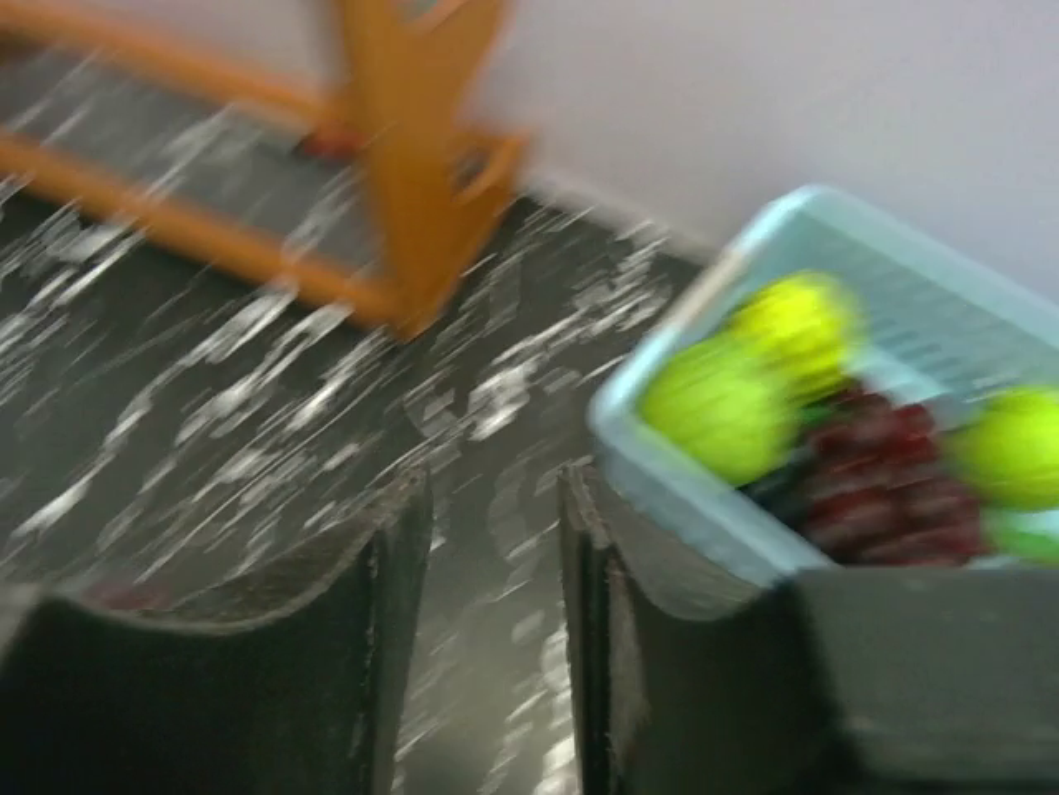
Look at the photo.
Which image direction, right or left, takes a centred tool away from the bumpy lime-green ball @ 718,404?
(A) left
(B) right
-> (A) left
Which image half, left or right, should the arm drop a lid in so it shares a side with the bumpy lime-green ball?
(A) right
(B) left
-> (A) right
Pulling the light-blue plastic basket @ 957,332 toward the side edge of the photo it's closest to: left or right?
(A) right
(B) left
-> (A) right
